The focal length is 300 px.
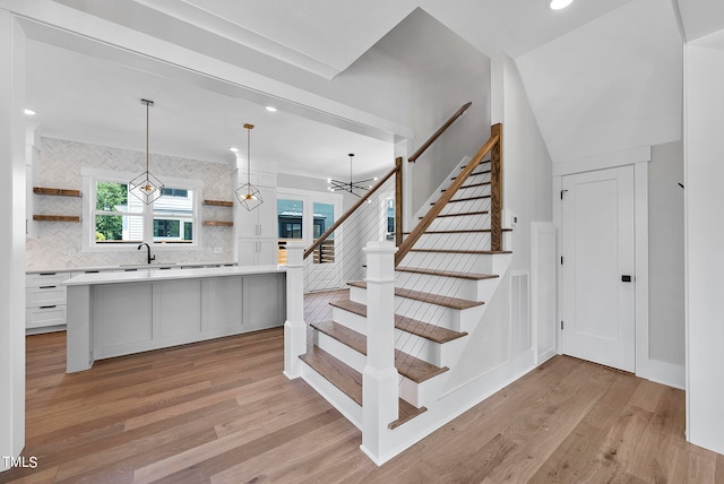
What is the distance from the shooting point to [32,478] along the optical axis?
158cm

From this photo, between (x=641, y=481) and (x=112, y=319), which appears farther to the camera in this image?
(x=112, y=319)

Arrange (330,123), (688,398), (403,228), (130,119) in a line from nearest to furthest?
(688,398) → (330,123) → (403,228) → (130,119)

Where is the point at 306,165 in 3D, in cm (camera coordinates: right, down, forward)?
(-125, -170, 675)

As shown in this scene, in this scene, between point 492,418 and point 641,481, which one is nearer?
point 641,481

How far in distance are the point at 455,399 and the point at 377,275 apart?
45.9 inches

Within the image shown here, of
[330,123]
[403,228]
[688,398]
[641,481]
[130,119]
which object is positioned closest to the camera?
[641,481]

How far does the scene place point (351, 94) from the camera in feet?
9.66

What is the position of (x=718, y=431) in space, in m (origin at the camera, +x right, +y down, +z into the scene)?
(2.13, 1.13, 1.81)

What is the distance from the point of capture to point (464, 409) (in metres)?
2.20

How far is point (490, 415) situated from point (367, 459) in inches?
38.7

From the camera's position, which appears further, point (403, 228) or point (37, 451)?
point (403, 228)

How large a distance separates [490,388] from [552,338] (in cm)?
131

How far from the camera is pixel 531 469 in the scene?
166 centimetres

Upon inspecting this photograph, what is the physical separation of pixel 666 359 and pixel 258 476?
342 cm

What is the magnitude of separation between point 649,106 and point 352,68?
2.62m

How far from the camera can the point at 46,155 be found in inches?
186

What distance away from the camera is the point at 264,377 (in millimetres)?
2762

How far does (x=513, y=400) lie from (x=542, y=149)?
2.46 metres

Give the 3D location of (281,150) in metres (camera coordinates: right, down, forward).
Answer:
(-1.52, -1.71, 5.69)

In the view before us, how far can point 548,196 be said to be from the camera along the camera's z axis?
10.7 feet

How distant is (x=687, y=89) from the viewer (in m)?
1.89

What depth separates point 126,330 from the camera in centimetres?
331
